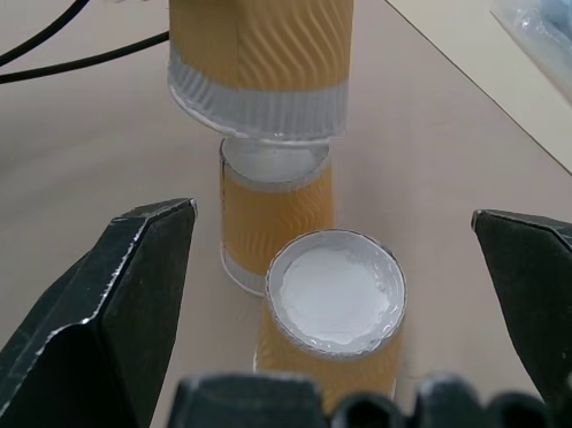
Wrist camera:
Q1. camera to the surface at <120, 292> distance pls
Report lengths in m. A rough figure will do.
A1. 0.06 m.

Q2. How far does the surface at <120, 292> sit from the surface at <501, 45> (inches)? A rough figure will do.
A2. 19 in.

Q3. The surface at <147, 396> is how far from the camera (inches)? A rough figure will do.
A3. 3 in.

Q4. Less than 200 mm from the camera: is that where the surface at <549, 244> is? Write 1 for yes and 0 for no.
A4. 1

